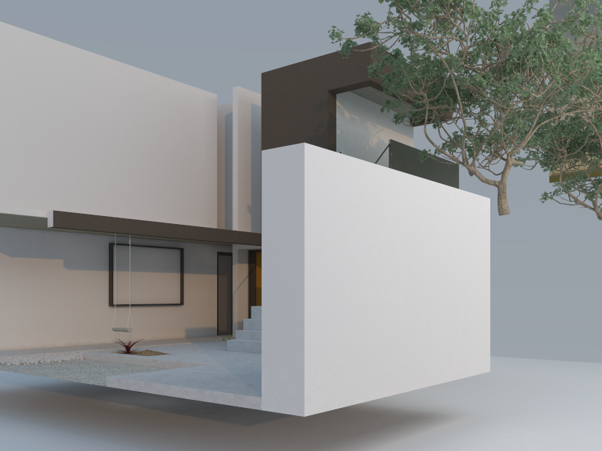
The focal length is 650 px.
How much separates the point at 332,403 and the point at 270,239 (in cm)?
159

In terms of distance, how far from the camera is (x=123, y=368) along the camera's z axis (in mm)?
8886

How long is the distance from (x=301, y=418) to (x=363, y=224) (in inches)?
137

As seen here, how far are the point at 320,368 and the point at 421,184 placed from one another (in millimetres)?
2705

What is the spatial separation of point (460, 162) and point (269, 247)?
20.1 feet

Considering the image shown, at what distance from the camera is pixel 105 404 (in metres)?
9.52

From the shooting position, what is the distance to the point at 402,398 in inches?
405

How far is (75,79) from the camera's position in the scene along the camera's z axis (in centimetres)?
1270

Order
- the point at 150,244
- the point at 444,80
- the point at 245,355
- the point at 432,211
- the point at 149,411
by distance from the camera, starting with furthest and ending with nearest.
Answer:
the point at 150,244 → the point at 444,80 → the point at 245,355 → the point at 149,411 → the point at 432,211

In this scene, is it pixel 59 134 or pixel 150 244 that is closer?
pixel 59 134

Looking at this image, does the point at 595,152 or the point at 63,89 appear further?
the point at 595,152

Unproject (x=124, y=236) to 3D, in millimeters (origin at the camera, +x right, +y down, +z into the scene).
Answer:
(-3599, 212, 13067)

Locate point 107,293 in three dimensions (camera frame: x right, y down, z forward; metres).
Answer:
(-3.92, 1.36, 12.84)

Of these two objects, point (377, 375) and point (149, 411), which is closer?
point (377, 375)

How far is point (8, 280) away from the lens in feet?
36.7

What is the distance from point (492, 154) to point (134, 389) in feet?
26.2

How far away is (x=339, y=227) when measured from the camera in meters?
6.01

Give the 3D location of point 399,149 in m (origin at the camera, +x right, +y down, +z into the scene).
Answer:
(1.95, -1.49, 13.11)

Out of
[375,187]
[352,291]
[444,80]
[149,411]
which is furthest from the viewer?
[444,80]

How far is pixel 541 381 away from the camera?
12508mm

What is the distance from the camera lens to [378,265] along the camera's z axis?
21.4 ft

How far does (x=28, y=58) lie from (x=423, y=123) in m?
8.82

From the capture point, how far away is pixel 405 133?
15.8 meters
